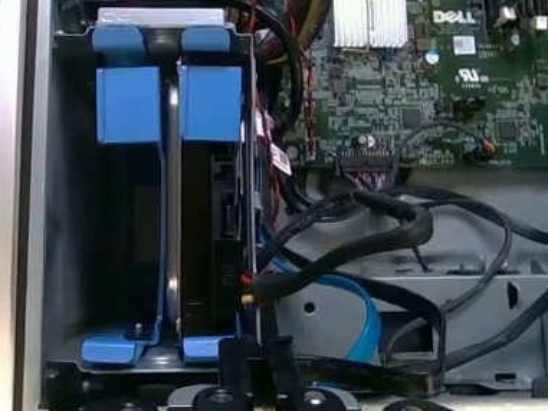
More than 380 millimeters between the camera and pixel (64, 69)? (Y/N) N
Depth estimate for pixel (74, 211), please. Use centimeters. Roughly 22.0 centimeters from the viewpoint.
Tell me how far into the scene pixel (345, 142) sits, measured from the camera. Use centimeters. About 33.9 centimeters.
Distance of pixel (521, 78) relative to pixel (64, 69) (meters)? My estimate is 0.281 meters.
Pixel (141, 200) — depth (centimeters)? Its depth is about 32.1 centimeters.
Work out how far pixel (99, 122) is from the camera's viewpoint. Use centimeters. About 18.5 centimeters.
